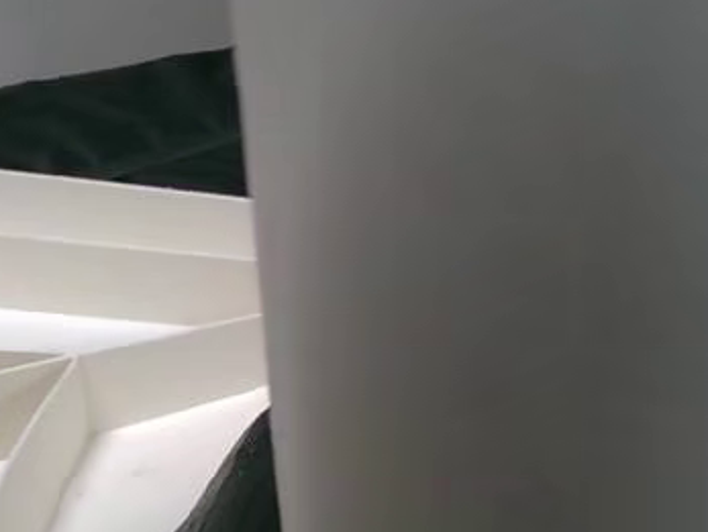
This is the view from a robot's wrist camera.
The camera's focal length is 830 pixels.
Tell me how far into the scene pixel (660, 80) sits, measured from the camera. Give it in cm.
I'd estimate 4.3 cm.
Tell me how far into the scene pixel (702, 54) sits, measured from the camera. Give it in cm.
About 4.3 cm from the camera.
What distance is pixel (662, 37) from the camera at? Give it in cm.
It's 4.3 cm away.
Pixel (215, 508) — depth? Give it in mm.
It's 68 mm away.
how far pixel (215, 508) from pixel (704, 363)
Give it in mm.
The distance is about 41 mm.
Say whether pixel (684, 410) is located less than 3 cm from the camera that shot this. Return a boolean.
false
